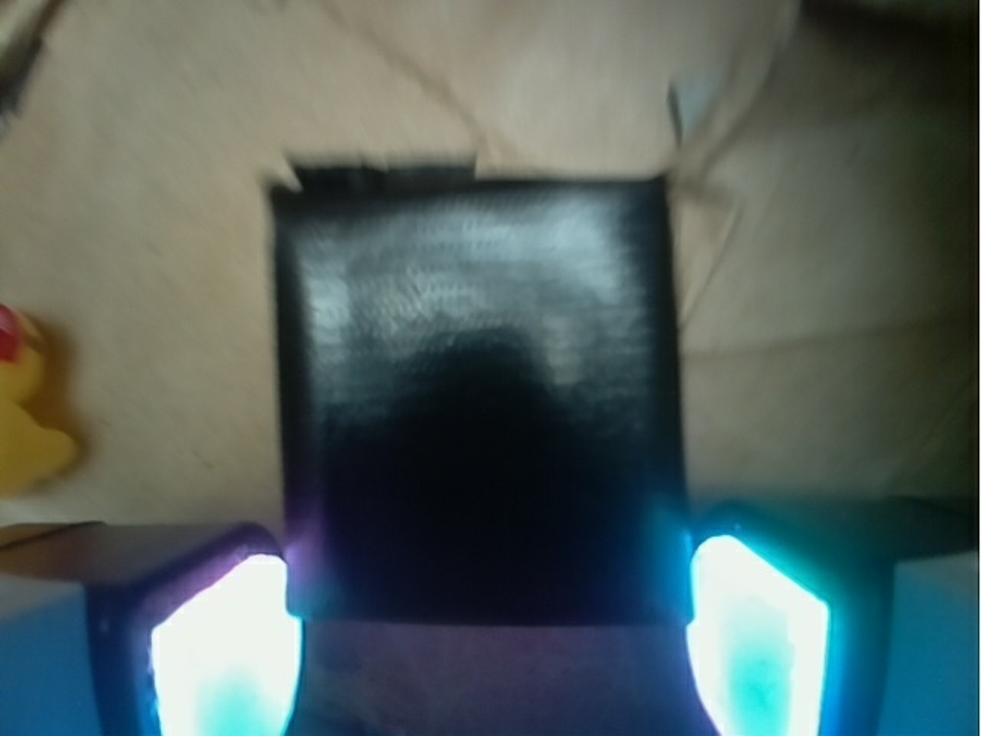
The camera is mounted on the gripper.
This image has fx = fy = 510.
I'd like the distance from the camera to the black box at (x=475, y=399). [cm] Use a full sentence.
The distance between the lens and the black box at (x=475, y=399) is 7.6 cm.
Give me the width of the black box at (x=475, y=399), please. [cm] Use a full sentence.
The width across the black box at (x=475, y=399) works out to 6.1 cm.
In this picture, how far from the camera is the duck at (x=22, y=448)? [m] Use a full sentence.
The duck at (x=22, y=448) has a depth from the camera of 0.075 m.
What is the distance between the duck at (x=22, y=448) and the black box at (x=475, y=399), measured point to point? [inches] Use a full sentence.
As the crow flies, the duck at (x=22, y=448) to the black box at (x=475, y=399) is 2.9 in.
